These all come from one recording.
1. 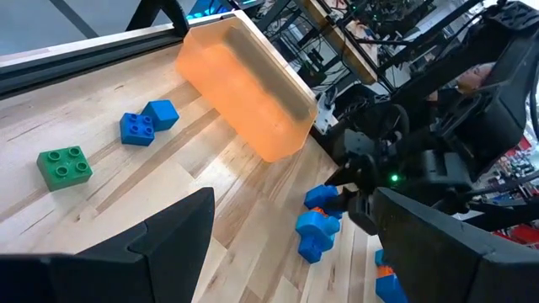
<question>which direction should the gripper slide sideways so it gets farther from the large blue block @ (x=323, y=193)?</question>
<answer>Left</answer>
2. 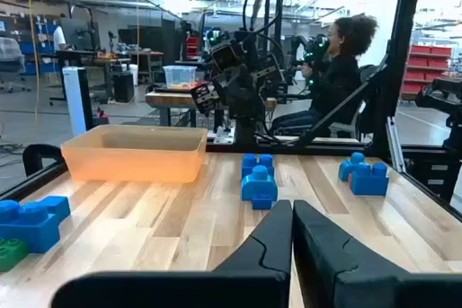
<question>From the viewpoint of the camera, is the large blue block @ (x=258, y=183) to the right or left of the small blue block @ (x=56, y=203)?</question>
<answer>Right</answer>
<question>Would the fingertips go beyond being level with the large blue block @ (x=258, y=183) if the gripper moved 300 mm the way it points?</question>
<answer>No</answer>
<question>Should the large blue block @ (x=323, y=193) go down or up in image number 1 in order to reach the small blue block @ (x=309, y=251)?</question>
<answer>Down</answer>
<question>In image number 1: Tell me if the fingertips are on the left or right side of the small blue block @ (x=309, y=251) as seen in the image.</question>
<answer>Left</answer>
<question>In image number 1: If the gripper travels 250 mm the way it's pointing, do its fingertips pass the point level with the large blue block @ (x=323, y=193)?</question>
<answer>No</answer>
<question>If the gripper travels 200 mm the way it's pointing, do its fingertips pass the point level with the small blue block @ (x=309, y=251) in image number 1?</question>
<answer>No</answer>
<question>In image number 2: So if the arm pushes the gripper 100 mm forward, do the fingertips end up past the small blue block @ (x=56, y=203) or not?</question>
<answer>No</answer>
